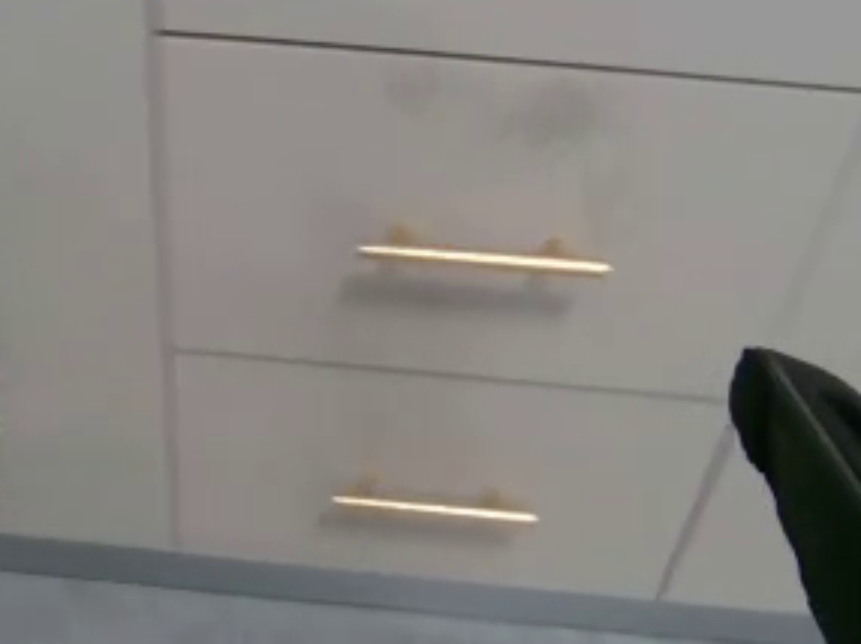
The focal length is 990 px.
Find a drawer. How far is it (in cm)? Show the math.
Location: (332, 142)
Endpoints: (169, 191), (802, 247)
Apparent size = √((802 - 169)² + (247 - 191)²) = 635 px
True size ≈ 39.1 cm
Distance = focal length × true size / apparent size = 990 × 39.1 / 635 = 61.0 cm
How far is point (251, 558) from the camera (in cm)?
80.9
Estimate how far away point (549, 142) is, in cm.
57.1
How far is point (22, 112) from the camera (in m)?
0.580
